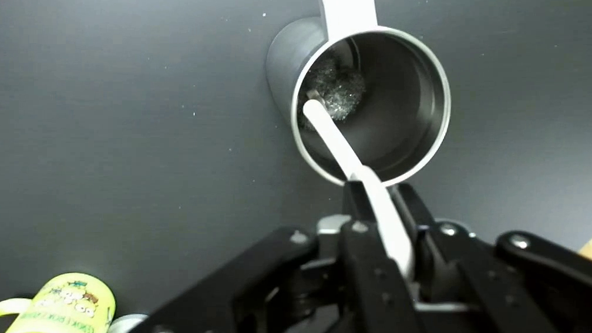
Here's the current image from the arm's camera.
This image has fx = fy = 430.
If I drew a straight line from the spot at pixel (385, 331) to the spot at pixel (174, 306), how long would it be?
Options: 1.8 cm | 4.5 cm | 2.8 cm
4.5 cm
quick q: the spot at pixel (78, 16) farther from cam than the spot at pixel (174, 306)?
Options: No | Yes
Yes
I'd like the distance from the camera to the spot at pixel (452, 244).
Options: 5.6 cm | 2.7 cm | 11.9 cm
11.9 cm
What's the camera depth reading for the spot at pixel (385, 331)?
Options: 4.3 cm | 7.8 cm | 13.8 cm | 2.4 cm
7.8 cm
